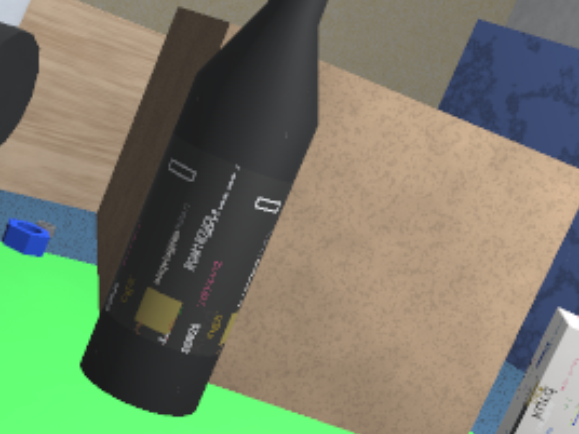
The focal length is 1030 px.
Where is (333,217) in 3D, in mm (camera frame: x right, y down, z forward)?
(28, 0, 663)

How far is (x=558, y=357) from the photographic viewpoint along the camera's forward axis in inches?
28.22

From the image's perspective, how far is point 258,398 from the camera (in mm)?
681

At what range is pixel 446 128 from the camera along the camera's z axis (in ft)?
2.177

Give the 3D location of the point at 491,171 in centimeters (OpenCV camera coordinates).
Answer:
(13.0, -2.9, 67.6)

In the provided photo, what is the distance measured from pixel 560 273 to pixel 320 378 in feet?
1.781

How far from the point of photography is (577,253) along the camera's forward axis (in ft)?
3.748

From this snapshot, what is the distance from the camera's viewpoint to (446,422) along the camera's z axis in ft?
2.332

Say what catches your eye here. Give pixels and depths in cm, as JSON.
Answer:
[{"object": "bottle", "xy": [221, 186], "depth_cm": 56.1}]

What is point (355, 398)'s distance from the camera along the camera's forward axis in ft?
2.278

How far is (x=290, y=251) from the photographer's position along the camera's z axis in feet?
2.174

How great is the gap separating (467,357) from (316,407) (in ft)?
0.353

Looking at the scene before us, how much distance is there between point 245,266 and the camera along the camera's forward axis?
0.582 meters
